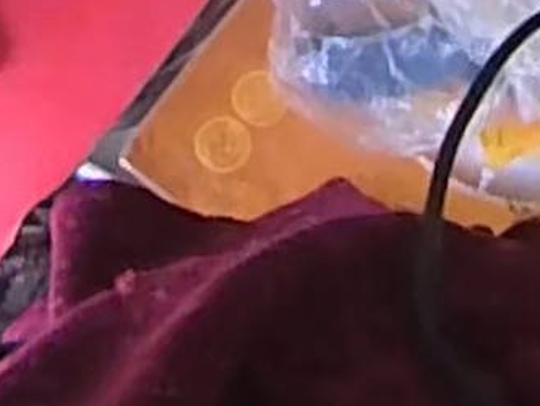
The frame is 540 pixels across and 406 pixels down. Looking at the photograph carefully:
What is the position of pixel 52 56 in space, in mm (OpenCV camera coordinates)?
(-123, -84, 718)

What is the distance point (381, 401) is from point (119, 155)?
1.619ft

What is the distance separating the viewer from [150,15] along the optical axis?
2.345ft

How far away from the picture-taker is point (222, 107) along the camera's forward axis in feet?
2.358

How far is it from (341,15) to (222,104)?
0.315 ft

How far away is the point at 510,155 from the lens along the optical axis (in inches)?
28.52

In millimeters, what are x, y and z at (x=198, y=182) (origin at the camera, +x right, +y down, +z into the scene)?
(-40, -12, 720)

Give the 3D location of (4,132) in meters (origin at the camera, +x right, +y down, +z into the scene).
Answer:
(-0.150, -0.040, 0.719)

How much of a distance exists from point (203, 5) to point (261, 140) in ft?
0.275

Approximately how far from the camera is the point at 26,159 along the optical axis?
0.716m

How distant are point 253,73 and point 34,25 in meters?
0.127

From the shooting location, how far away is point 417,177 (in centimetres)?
71.9

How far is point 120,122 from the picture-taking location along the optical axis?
0.719 metres

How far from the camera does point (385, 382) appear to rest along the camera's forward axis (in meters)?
0.252

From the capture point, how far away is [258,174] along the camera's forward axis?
2.363 feet

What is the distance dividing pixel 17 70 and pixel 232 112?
0.124 meters

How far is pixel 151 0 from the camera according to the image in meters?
0.715
